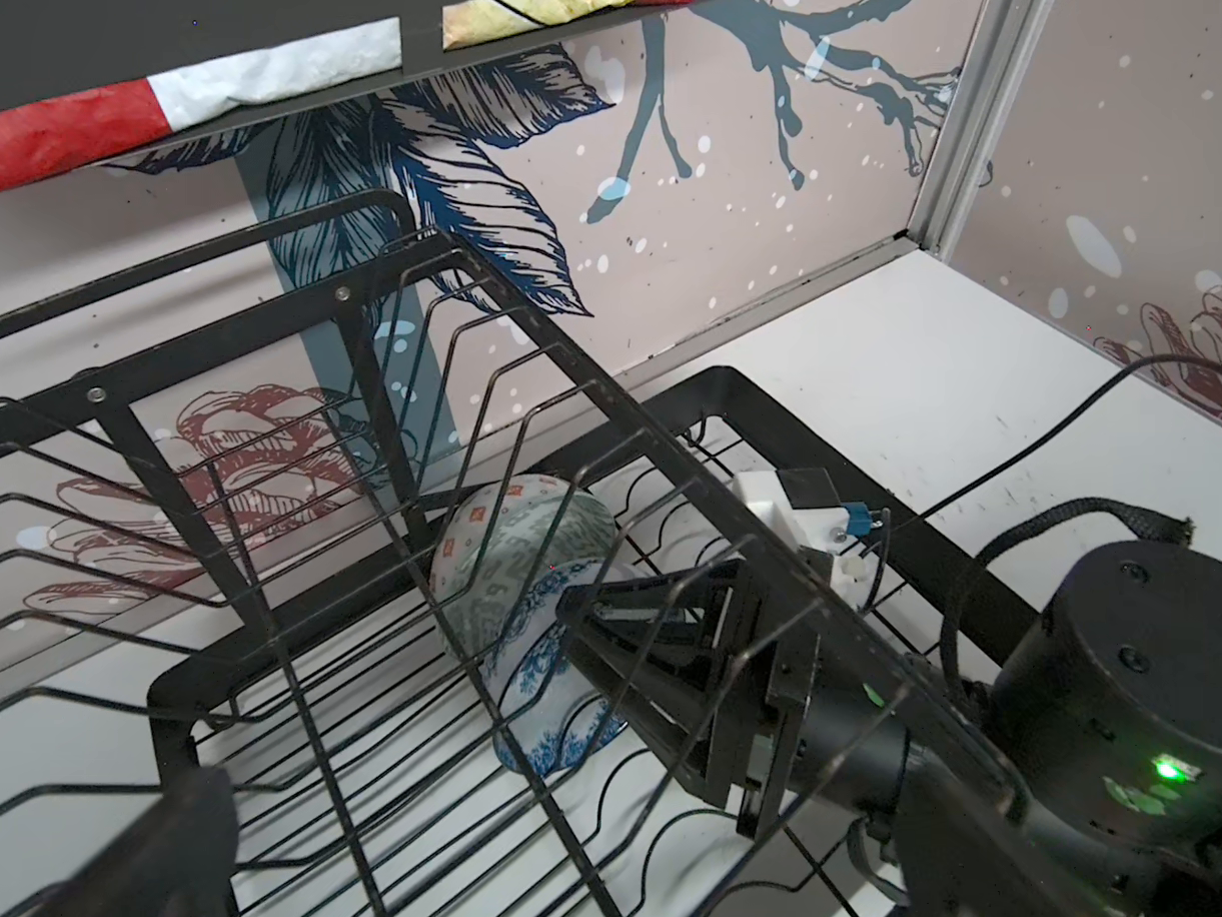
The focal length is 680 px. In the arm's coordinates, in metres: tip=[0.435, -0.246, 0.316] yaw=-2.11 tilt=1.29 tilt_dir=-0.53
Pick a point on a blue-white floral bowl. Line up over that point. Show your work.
Blue-white floral bowl: pixel (558, 729)
Spot straight below the gripper: below the image
Gap right in the image ≈ -0.007 m
Gap up in the image ≈ 0.127 m
Image right, in the arm's axes = (cos(yaw), sin(yaw)) = (cos(-2.11), sin(-2.11)) = (-0.513, -0.858)
Image up, in the arm's axes = (-sin(yaw), cos(yaw)) = (0.858, -0.513)
Move = gap right * image right + gap up * image up = -0.007 * (-0.513, -0.858) + 0.127 * (0.858, -0.513) = (0.113, -0.059) m
Goal = tip + move = (0.435, -0.246) + (0.113, -0.059) = (0.548, -0.305) m
Distance to move = sqrt(0.113^2 + (-0.059)^2) = 0.127 m
Lined up to begin with (within 0.02 m)? 0.127 >= 0.02, so no
